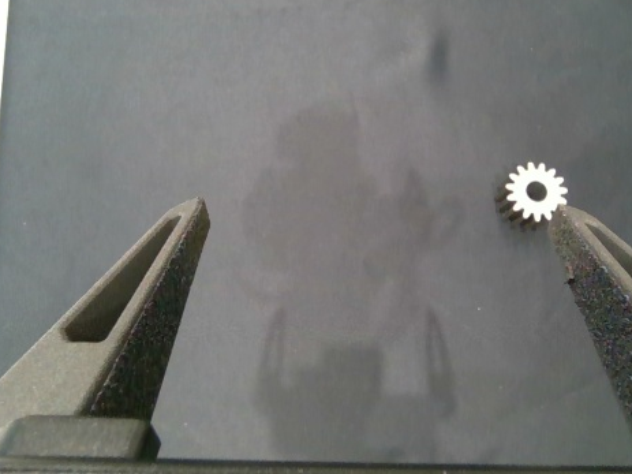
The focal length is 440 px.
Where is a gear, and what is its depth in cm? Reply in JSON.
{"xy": [531, 194], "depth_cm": 31.6}
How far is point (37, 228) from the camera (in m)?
0.321
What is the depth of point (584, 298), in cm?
10.6
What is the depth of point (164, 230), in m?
0.106
